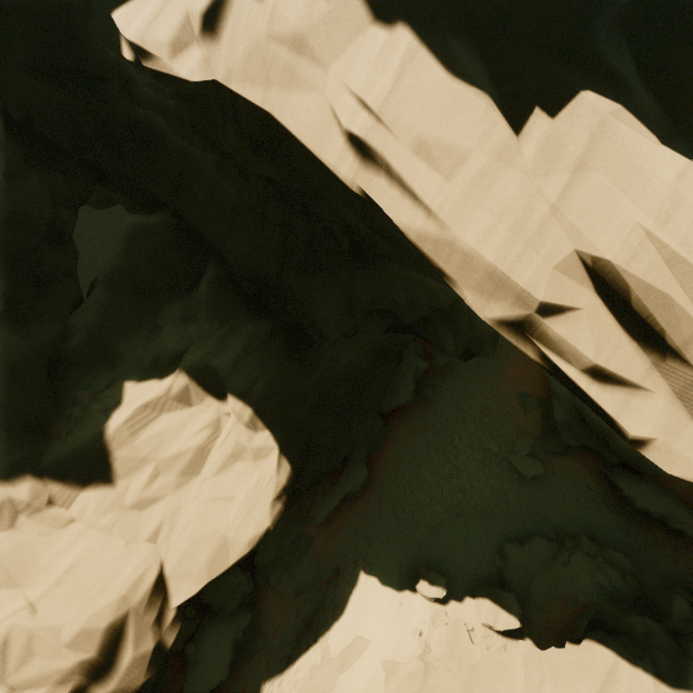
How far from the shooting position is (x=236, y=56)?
21.1 ft

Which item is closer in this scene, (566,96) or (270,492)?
(566,96)

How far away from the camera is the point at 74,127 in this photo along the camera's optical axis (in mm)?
10406

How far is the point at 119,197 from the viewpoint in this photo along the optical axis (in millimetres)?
14805

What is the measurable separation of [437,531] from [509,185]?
51.2 ft

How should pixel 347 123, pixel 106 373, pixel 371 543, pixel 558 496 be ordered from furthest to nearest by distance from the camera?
pixel 558 496 → pixel 371 543 → pixel 106 373 → pixel 347 123

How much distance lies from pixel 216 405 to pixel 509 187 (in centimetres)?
1006

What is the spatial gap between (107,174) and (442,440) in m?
18.8

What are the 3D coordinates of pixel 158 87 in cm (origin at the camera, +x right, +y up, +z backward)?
(-399, 551, -736)

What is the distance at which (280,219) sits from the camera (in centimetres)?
1059

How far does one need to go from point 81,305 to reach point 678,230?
14.3 meters

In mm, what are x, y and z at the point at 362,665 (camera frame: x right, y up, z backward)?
(567, -11525, -12523)

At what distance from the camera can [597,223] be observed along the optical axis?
4.98 meters

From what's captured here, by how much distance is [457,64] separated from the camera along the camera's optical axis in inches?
216

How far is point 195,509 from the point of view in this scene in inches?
420

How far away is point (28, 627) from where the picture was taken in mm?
7902

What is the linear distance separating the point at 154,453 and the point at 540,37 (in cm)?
1288

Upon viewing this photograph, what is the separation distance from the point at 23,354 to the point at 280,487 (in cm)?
845

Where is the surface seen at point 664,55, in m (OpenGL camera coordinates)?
(4.59, 4.20, -5.00)

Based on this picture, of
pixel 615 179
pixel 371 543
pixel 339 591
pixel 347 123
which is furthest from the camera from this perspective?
pixel 371 543

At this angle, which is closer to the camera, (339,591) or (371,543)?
(339,591)

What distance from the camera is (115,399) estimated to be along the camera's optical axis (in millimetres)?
10414

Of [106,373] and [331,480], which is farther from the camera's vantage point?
[331,480]
